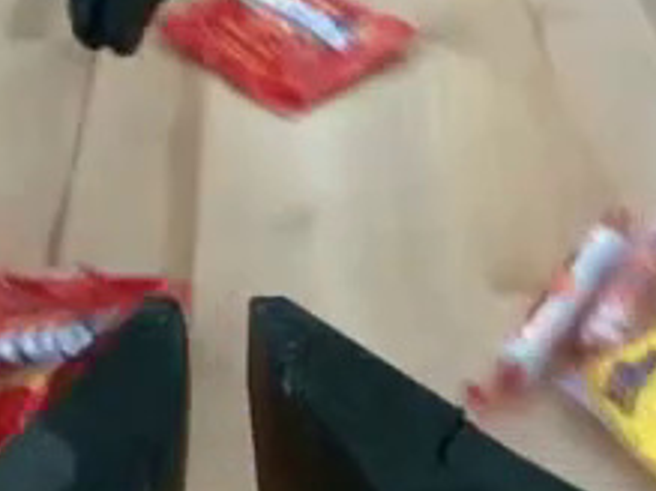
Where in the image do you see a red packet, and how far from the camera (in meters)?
[16, 348], 0.256 meters

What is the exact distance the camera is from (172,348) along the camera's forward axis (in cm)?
9.0

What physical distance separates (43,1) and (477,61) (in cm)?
18.7

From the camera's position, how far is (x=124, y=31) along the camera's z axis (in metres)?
0.191

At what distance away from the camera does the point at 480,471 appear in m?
0.071

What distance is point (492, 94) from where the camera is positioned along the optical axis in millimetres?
376

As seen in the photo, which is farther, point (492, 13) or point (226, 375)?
point (492, 13)

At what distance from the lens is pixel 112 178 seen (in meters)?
0.331

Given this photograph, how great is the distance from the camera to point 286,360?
0.089m

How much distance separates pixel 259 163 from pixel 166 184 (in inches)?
1.32

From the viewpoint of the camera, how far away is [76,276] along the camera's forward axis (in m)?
0.288

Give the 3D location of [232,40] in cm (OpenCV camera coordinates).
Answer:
(-3.9, -8.2, 38.6)

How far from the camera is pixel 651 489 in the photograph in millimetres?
259

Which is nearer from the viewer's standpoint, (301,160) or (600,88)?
(301,160)

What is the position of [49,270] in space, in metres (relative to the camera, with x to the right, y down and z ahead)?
(-0.087, 0.008, 0.296)

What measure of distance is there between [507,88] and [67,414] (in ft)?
1.059

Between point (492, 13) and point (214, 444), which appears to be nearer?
point (214, 444)

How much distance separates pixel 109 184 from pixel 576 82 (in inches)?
7.04
